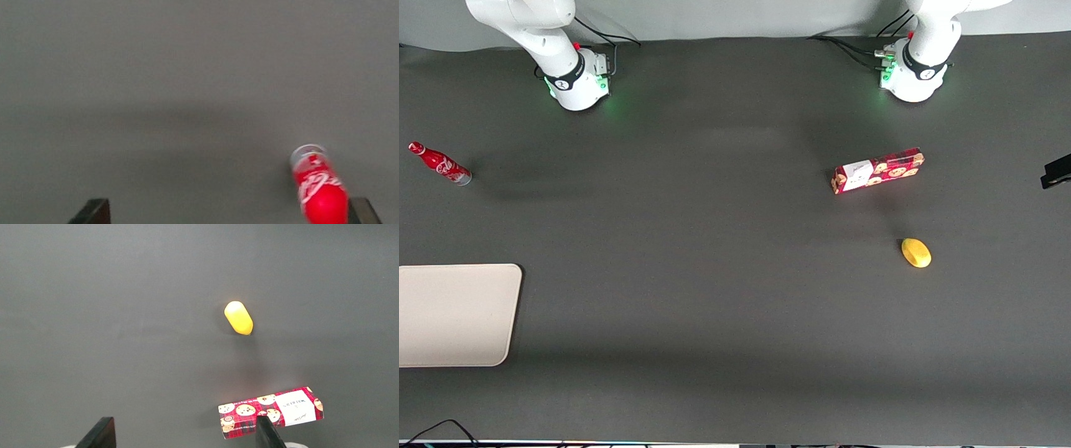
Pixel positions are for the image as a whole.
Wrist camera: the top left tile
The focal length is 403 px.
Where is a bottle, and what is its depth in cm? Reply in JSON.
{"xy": [320, 199], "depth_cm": 42.1}
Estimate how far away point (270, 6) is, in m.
0.485
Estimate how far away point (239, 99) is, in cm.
50.9
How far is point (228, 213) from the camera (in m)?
0.545
